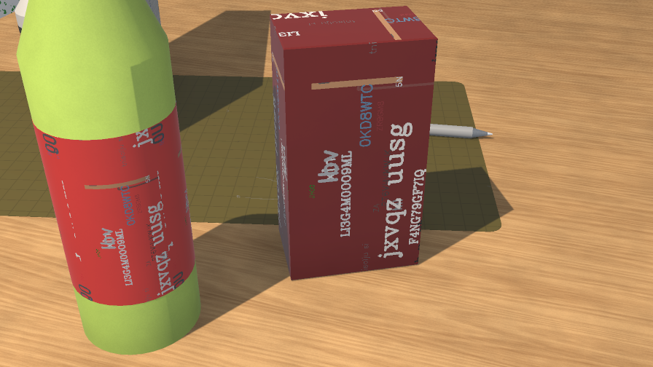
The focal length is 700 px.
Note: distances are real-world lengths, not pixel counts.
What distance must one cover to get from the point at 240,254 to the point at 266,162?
0.134 m

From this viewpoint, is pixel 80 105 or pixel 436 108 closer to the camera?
pixel 80 105

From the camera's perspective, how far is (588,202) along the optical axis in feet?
1.897

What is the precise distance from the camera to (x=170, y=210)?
40.0 cm

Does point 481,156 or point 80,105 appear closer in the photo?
point 80,105

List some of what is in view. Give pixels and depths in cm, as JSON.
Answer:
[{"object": "box", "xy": [351, 137], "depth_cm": 44.2}]

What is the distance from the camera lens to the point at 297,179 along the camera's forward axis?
0.450 m

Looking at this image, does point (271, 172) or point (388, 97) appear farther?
point (271, 172)

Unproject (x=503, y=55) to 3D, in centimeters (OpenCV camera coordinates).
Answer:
(21.4, -15.5, 85.2)

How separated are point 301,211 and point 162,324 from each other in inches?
4.44

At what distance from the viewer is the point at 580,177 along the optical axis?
612 millimetres

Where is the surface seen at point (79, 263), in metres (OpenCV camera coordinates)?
(-0.141, 0.046, 0.403)

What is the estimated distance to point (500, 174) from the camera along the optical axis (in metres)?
0.616

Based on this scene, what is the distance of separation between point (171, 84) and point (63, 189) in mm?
80

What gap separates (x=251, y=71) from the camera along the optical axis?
2.655 ft

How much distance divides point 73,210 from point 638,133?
1.756 feet

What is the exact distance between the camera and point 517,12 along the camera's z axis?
39.02 inches

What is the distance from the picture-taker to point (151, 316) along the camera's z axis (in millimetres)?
422
